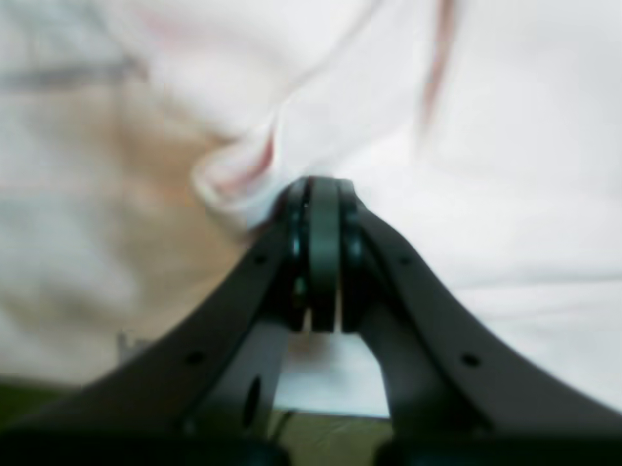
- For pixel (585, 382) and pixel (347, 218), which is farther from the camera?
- pixel (585, 382)
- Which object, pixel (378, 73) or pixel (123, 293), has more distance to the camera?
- pixel (123, 293)
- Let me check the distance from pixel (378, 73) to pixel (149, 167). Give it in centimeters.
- 9.0 centimetres
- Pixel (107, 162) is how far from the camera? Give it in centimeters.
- 14.0 centimetres
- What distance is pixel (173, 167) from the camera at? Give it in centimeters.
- 13.7 centimetres
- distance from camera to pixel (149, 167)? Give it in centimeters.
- 13.8 centimetres
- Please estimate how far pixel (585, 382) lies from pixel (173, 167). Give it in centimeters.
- 18.6 centimetres
